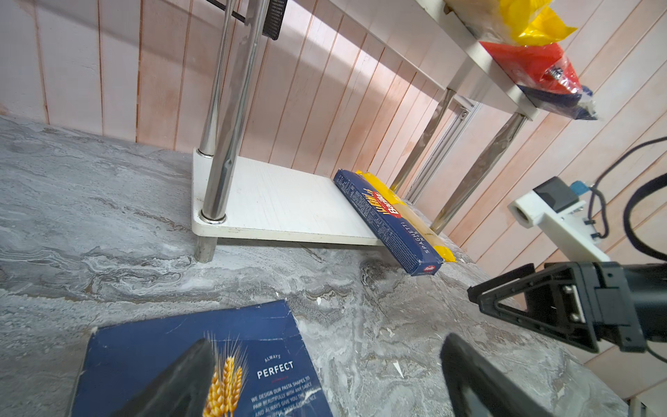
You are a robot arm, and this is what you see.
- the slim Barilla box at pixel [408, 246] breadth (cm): 5.7
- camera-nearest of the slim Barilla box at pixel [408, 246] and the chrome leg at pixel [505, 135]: slim Barilla box
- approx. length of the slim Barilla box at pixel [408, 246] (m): 0.257
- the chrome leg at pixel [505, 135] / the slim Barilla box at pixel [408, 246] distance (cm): 26.9
